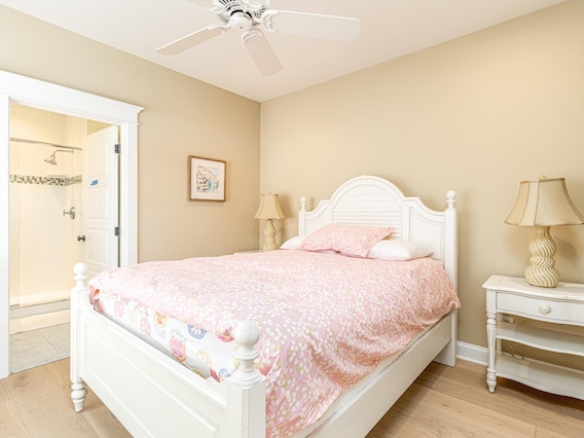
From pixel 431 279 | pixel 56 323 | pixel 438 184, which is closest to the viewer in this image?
pixel 431 279

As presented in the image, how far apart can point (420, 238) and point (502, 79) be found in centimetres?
137

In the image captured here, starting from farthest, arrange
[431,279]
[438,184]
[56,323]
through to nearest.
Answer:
[56,323], [438,184], [431,279]

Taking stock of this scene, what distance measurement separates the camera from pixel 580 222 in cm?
185

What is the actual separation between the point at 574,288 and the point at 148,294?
2.49 m

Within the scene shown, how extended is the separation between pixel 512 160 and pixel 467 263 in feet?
2.84

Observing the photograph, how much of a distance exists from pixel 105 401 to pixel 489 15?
11.4 feet

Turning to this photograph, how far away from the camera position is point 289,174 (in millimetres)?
3905

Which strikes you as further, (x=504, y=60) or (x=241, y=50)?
(x=241, y=50)

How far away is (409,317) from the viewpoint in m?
1.73

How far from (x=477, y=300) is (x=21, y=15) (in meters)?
4.07

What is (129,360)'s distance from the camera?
1.43 metres

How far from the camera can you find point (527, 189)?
6.70 ft

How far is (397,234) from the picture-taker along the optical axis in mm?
2868

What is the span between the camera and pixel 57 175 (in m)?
4.38

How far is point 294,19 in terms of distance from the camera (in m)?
1.59

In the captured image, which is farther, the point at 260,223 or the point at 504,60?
the point at 260,223

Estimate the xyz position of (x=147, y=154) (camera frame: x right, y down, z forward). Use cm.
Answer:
(-139, -62, 311)

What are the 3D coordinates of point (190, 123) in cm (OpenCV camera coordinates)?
(-107, -101, 342)

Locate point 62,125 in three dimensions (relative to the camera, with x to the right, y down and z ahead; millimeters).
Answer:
(-3138, -1271, 4435)

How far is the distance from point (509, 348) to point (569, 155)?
1456 mm

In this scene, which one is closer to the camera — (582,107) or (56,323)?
(582,107)

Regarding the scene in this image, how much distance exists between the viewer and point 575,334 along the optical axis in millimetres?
2104
